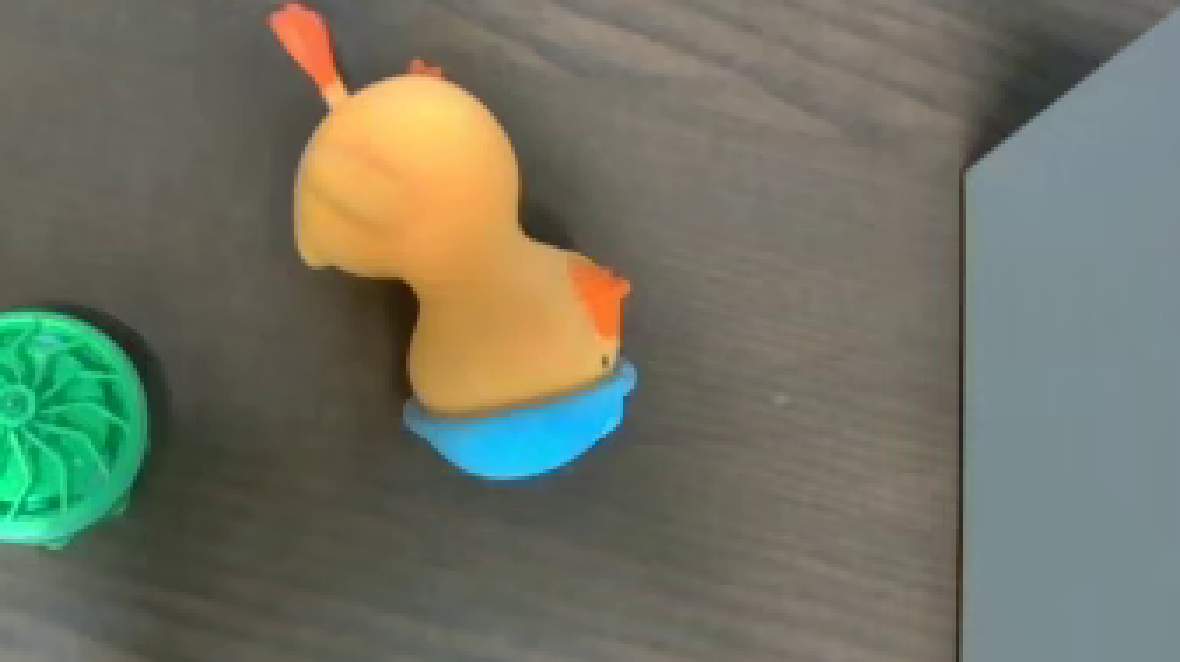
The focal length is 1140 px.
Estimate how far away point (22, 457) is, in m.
0.241
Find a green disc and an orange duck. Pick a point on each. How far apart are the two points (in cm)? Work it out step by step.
Green disc: pixel (26, 432), depth ≈ 24.2 cm
Orange duck: pixel (456, 274), depth ≈ 25.3 cm
Gap across the image ≈ 9.8 cm
Depth gap = 25.3 - 24.2 = 1.1 cm
Total distance = sqrt(gap across the image^2 + depth gap^2) = sqrt(9.8^2 + 1.1^2) = 9.9 cm
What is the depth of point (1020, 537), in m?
0.276
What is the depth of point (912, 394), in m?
0.313
